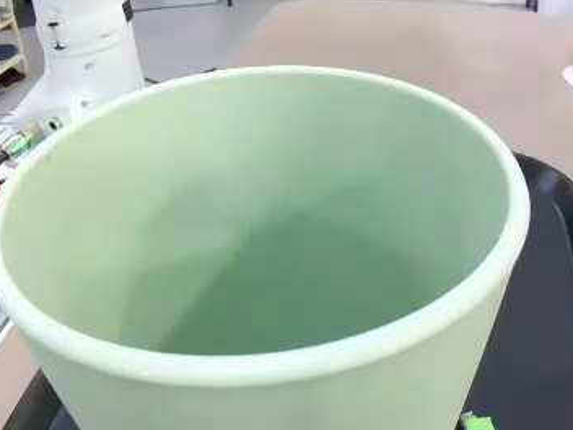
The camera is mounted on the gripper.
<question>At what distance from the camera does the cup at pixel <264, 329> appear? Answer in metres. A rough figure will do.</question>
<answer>Its depth is about 0.14 metres.</answer>
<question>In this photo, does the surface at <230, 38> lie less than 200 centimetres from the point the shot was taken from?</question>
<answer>no</answer>
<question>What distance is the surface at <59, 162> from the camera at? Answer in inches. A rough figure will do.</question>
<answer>It's 4 inches away.</answer>
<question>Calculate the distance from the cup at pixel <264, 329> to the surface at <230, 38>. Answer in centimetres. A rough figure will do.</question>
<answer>Approximately 328 centimetres.</answer>
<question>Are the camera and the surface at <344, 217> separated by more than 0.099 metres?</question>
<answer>yes</answer>
